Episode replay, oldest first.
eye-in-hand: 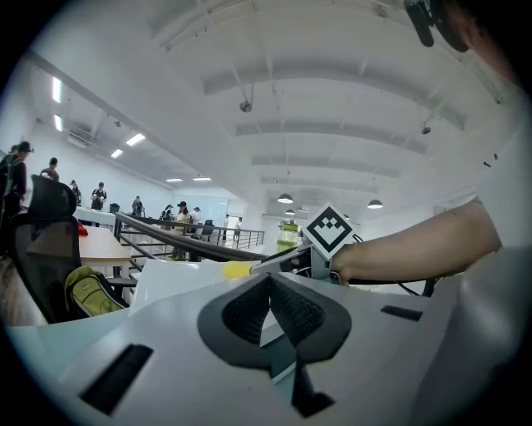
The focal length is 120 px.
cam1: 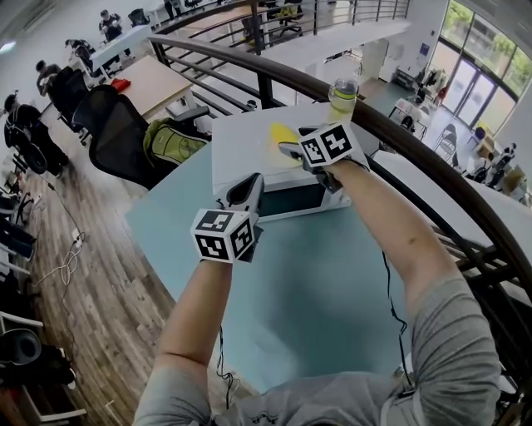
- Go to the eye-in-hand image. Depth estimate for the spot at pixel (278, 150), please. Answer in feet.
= 12.5
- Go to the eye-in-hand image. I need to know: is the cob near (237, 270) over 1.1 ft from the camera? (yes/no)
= no
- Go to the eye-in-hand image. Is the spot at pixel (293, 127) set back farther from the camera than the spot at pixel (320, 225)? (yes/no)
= yes
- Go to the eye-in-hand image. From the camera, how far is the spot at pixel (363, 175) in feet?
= 12.9
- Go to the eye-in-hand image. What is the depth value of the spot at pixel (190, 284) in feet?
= 0.7
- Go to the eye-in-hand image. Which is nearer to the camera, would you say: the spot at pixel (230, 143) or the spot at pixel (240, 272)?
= spot at pixel (240, 272)
